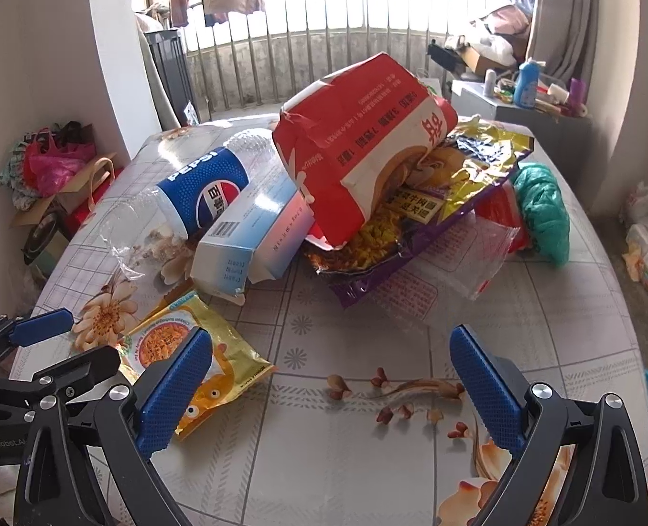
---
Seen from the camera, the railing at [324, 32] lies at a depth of 161.2 cm.
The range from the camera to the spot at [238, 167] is 25.4 cm.
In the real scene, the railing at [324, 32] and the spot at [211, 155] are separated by 206.0 cm, point to point.
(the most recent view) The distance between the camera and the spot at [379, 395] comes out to 15.5 cm.
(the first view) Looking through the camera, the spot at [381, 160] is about 17.7 cm away.
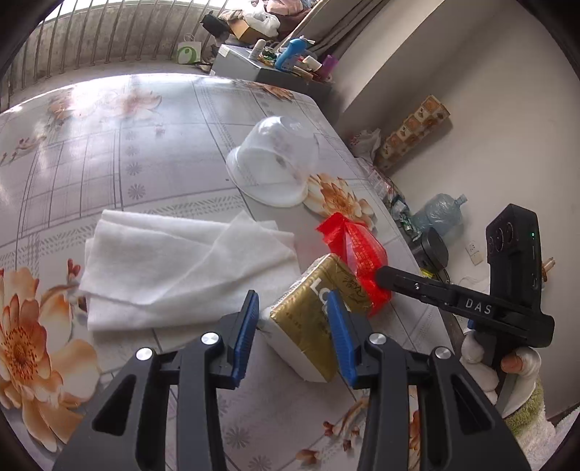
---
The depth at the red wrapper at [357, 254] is 19.1 cm.
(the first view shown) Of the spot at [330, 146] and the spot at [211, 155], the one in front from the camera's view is the spot at [330, 146].
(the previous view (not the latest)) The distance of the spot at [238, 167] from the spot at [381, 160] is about 14.1 cm.
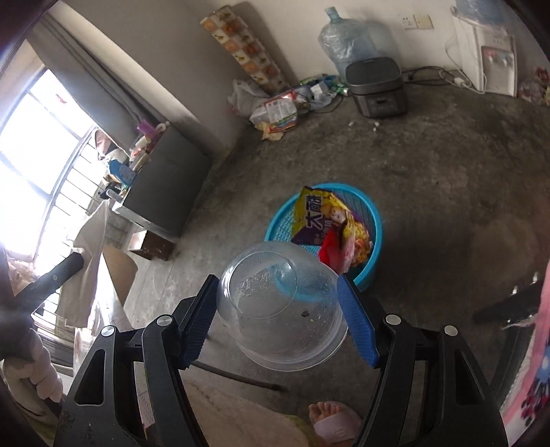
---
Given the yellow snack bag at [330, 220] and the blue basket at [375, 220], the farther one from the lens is the yellow snack bag.
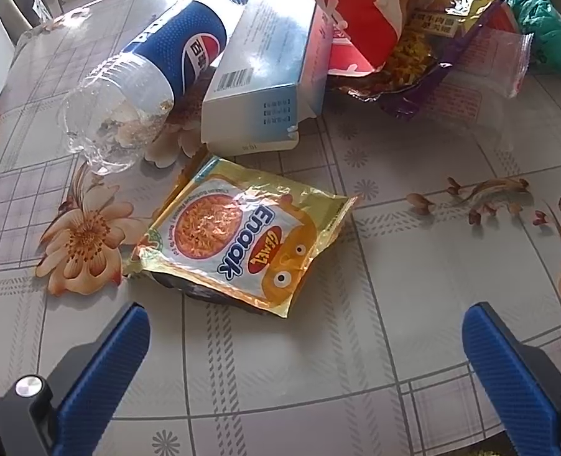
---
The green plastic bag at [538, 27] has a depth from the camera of 23.0 cm.
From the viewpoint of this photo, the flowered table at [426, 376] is 15.6 cm away.
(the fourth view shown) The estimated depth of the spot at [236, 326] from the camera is 18.3 cm.
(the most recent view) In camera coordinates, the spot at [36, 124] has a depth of 30.3 cm.
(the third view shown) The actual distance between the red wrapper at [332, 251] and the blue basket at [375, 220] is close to 10.8 cm.
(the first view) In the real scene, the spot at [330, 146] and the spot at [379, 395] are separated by 14.9 cm, point to point.
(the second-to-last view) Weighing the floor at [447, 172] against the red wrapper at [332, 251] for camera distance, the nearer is the red wrapper.
